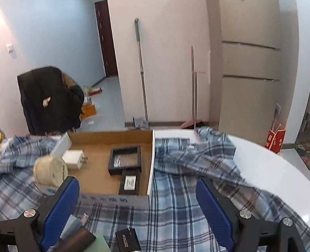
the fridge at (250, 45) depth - 97.5 centimeters
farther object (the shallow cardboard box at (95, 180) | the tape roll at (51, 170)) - The shallow cardboard box
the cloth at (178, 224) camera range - 24.0 centimeters
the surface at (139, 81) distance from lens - 171.1 centimeters
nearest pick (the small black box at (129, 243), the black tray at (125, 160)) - The small black box
